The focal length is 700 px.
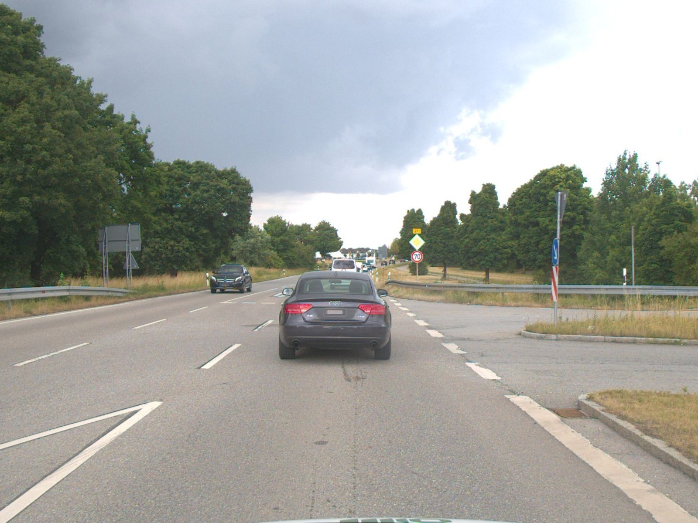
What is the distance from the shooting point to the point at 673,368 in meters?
10.5

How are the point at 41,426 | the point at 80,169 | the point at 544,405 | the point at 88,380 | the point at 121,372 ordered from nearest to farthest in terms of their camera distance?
the point at 41,426
the point at 544,405
the point at 88,380
the point at 121,372
the point at 80,169

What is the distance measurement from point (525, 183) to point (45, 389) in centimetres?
5248

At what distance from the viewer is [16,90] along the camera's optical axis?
2641cm

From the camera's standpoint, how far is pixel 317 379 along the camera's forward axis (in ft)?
31.0

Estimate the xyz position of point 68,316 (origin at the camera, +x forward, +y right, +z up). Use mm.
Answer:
(20171, -7992, -1500)

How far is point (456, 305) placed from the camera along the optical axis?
27529mm

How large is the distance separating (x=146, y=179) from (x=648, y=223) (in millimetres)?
29022

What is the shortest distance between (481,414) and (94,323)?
13.4 metres

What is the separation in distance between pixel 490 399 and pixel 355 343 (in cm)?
276

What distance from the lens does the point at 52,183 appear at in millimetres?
26162

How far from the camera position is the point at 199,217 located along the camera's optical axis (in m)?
59.6

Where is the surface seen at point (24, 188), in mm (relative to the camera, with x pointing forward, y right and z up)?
(26103, -11963, 2552)

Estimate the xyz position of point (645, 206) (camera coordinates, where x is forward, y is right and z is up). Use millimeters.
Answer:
(43776, 18561, 3284)

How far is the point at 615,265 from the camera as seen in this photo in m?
43.6

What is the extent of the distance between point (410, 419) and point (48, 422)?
3.50m

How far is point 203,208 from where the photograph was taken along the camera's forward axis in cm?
5916

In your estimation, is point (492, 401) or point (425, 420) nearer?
point (425, 420)

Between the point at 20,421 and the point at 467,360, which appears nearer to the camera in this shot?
the point at 20,421

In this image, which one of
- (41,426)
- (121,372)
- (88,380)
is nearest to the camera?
(41,426)

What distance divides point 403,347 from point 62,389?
6501 millimetres

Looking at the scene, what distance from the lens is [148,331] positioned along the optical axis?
15933 millimetres
